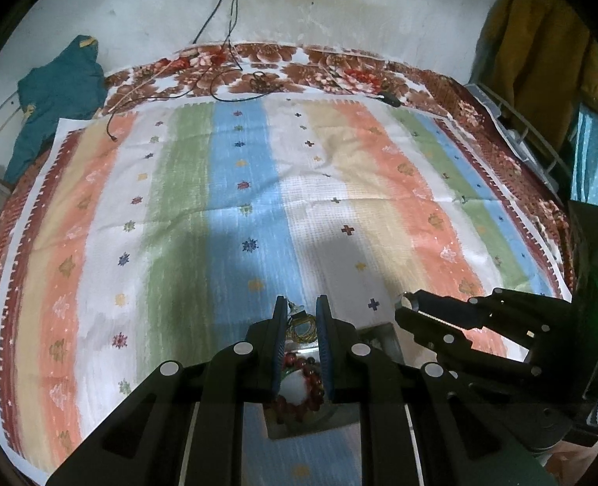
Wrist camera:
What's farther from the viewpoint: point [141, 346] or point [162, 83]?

point [162, 83]

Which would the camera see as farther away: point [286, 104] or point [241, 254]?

point [286, 104]

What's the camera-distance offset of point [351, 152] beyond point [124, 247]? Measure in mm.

178 mm

